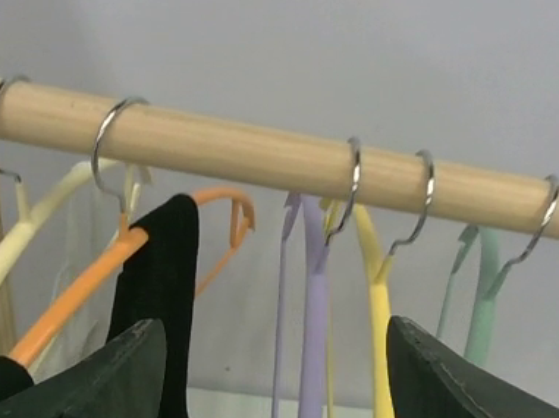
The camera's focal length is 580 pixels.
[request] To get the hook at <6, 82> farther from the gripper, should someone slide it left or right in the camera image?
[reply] left
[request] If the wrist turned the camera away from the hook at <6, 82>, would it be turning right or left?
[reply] right
